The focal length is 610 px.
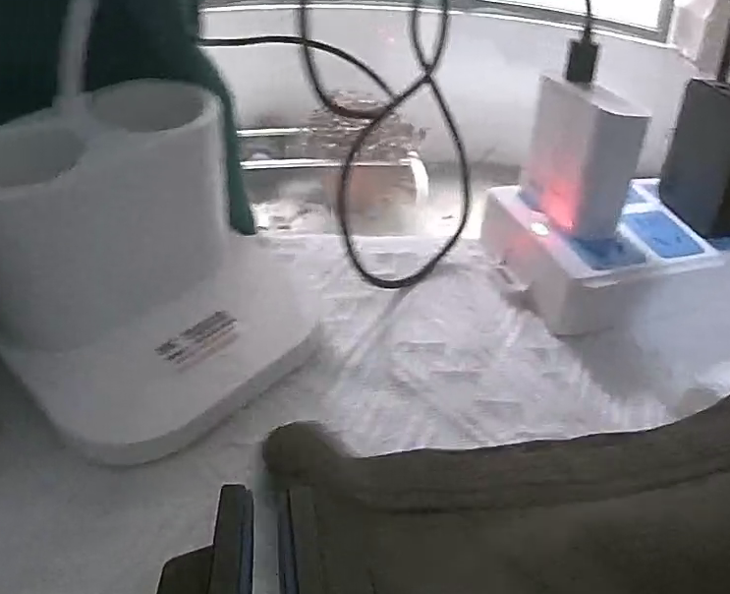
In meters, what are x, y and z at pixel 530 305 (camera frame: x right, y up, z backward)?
(0.067, -0.002, -0.237)

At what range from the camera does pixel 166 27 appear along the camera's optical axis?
17.3cm

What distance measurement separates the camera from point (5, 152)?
149mm

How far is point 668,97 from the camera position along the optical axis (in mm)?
1741

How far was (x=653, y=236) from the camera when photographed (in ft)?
0.797

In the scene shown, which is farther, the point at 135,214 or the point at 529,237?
the point at 529,237

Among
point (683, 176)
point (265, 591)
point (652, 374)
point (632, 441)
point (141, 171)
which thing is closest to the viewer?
point (265, 591)

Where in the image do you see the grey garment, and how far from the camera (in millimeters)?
(709,587), 140 millimeters

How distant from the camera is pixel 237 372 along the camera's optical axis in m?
0.178

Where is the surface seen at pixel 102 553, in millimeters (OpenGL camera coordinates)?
(-66, -65, -133)

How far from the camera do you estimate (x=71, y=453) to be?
6.10 inches

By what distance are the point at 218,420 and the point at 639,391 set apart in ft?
0.495

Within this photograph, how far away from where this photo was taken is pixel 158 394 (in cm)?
16.6

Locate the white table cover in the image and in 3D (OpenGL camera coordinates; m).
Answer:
(417,372), at (0.018, -0.025, -0.202)

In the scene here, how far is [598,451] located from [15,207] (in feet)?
0.619

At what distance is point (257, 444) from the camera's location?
170 millimetres

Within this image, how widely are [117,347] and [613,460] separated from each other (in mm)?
161

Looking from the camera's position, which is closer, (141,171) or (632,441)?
(141,171)

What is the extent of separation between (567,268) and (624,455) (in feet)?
0.235
